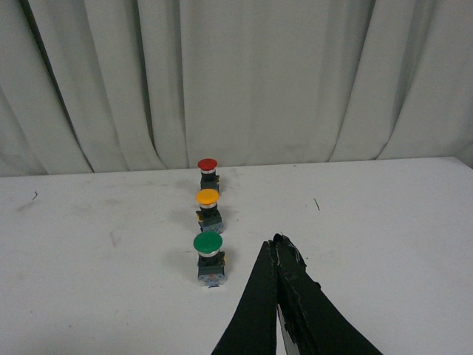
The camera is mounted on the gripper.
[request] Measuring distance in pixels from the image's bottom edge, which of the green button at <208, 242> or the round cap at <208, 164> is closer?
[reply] The green button.
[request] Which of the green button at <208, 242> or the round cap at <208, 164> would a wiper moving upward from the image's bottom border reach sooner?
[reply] The green button.
